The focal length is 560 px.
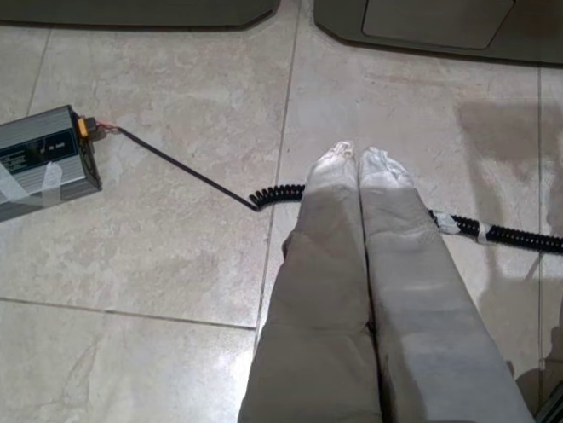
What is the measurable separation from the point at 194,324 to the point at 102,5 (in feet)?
1.328

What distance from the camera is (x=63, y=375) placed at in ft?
2.140

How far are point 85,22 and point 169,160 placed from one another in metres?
0.214

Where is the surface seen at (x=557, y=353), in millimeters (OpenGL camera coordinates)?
(321, -165, -639)

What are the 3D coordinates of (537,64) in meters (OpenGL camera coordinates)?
(0.343, 0.197, -0.729)

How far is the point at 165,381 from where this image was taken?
646 mm

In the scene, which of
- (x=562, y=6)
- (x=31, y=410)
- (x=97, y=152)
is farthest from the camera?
(x=97, y=152)

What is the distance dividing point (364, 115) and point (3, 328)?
50.6 centimetres

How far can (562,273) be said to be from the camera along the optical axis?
0.661 m

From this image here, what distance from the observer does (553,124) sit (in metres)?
0.709

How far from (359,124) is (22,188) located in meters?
0.412

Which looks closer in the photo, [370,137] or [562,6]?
[562,6]

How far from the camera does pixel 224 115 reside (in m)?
0.720

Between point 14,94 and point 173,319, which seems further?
point 14,94

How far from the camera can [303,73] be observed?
2.404ft

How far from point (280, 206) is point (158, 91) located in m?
0.221

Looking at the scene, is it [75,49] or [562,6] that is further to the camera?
[75,49]

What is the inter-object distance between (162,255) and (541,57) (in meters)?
0.536

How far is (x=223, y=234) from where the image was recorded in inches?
26.92

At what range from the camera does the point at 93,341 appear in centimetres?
66.0

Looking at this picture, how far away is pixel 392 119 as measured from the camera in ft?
2.347

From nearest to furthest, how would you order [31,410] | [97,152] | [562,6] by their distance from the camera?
[562,6], [31,410], [97,152]

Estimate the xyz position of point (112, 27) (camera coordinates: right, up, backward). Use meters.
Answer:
(-0.225, 0.245, -0.750)
